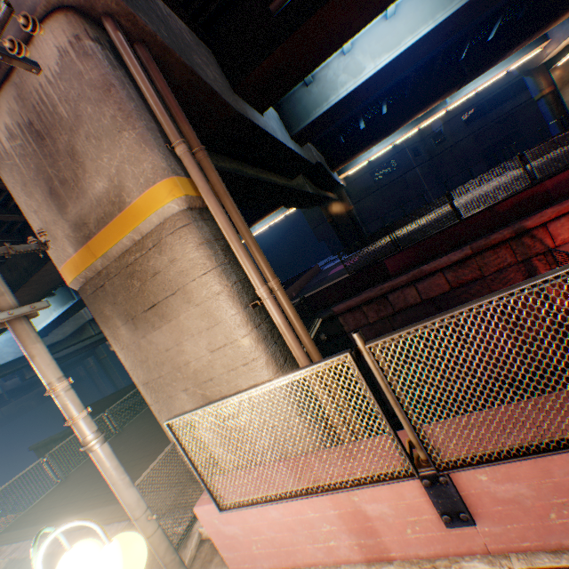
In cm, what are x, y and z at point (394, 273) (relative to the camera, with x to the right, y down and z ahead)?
(479, -48, 1240)

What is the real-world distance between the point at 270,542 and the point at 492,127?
158ft

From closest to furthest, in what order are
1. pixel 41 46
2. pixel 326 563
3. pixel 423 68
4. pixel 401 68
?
1. pixel 326 563
2. pixel 41 46
3. pixel 401 68
4. pixel 423 68

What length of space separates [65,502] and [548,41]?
38246 millimetres

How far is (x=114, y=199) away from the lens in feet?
15.0

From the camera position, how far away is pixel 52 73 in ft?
14.3

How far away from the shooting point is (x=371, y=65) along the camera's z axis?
437 inches

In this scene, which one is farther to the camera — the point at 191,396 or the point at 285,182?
the point at 285,182

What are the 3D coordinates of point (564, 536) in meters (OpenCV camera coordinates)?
(2.20, 1.98, 2.23)

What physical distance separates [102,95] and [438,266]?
11667mm

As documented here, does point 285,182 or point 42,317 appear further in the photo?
point 42,317

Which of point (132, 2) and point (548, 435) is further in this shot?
point (132, 2)

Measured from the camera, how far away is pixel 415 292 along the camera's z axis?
12125 millimetres

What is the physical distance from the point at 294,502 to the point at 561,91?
37.7 metres

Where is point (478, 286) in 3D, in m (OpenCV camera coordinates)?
(7.77, 0.09, 11.38)

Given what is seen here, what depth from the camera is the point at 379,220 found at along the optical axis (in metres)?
42.3

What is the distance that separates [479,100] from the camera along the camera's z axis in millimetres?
35469

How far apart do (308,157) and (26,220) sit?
12460 mm

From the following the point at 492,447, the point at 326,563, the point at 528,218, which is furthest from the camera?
the point at 528,218

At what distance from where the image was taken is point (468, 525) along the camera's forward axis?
8.09 ft

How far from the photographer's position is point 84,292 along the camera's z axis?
5.39 meters

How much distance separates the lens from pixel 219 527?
3486 millimetres

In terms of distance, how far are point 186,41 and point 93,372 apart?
299 feet
